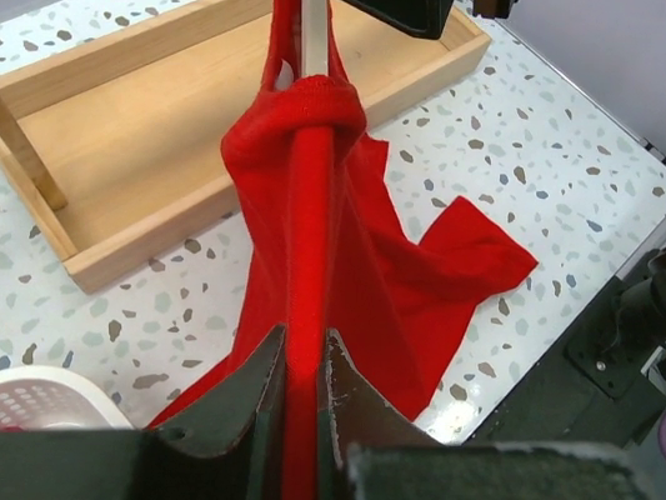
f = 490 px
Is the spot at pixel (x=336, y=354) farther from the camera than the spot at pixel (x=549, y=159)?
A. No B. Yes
A
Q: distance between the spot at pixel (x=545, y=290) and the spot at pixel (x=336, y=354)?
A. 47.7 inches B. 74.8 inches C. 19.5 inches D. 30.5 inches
C
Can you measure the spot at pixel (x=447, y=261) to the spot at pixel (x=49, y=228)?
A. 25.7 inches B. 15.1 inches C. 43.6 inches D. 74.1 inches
B
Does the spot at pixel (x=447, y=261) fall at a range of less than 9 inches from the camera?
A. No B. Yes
A
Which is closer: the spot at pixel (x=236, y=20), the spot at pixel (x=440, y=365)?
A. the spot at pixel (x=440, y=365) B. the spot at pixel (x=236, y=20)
A
